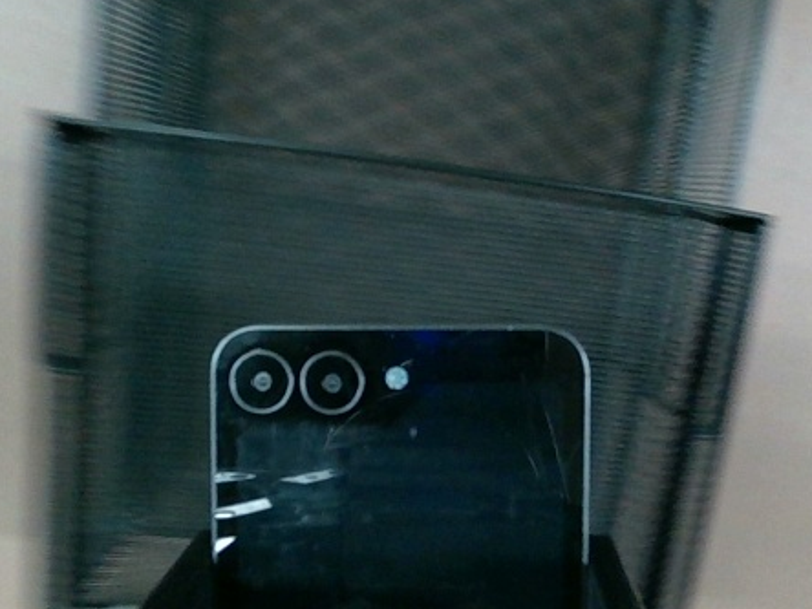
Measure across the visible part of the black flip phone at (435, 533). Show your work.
Real span: about 7.4 cm
Edges: (214, 533), (586, 533)
Apparent span = 586 - 214 = 372 px
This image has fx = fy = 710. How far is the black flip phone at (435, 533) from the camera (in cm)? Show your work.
Depth = focal length * real span / apparent span = 710 * 7.4 / 372 = 14.1 cm
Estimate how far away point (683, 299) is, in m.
0.303
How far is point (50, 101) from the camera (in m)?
0.365
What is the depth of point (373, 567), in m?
0.142
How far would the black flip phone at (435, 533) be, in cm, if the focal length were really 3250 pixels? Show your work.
Depth = focal length * real span / apparent span = 3250 * 7.4 / 372 = 64.7 cm
